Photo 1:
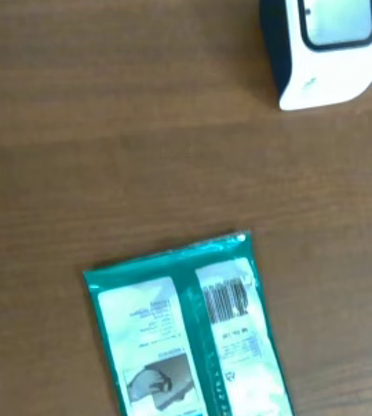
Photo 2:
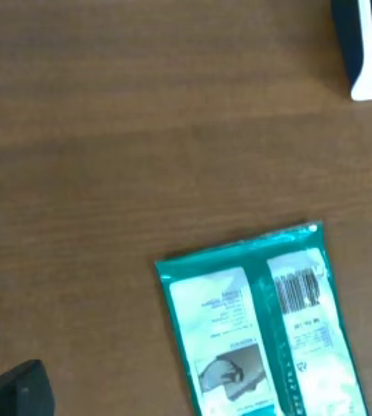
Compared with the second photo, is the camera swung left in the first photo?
no
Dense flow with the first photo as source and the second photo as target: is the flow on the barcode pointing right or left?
right
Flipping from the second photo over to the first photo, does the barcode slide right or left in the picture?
left
